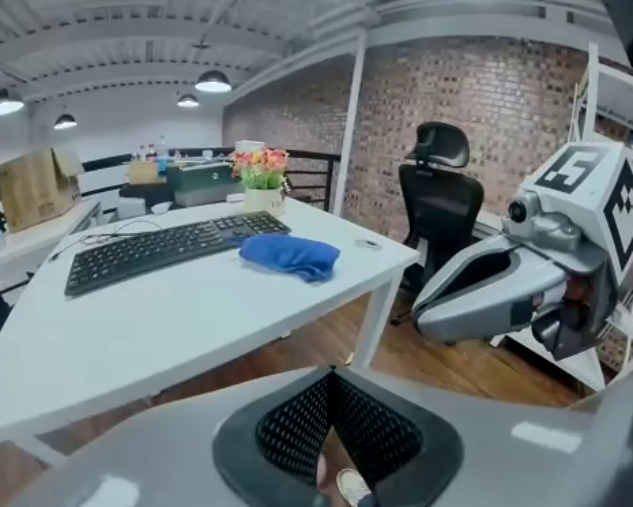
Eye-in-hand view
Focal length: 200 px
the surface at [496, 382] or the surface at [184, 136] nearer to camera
surface at [496, 382]
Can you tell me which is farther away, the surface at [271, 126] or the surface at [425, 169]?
surface at [271, 126]
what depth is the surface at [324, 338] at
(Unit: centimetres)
112
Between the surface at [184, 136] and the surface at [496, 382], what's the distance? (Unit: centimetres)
685
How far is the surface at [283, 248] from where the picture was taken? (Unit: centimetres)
32
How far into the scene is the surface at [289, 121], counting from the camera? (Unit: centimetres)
321
